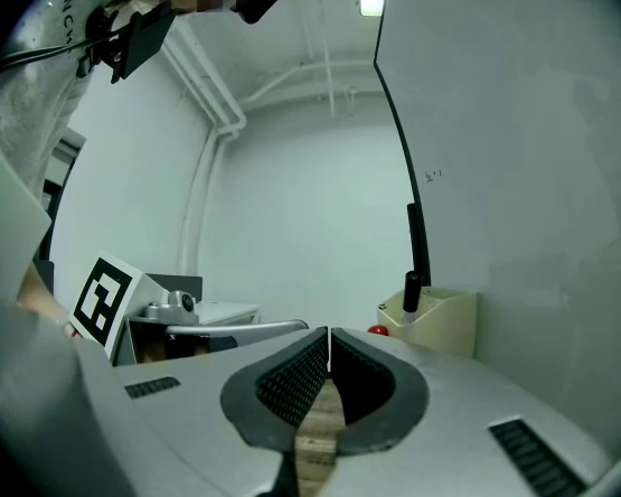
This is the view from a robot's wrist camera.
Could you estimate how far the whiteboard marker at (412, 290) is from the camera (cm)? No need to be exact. 14
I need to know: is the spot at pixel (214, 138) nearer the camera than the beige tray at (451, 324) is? no
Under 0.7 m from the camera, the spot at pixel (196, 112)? no
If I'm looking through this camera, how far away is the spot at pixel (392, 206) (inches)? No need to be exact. 63
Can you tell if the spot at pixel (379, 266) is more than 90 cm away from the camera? yes
